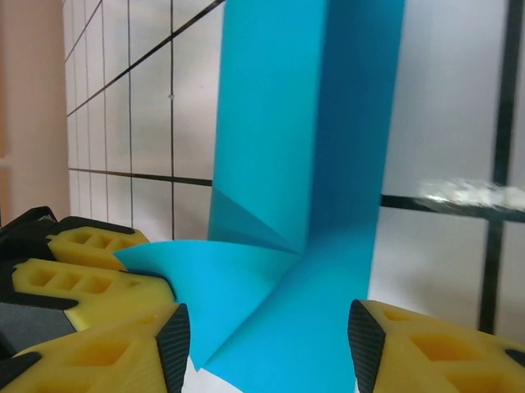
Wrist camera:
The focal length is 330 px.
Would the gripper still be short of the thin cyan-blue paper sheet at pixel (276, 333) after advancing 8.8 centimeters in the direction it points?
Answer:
no
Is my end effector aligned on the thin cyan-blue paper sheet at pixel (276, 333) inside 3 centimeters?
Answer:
no
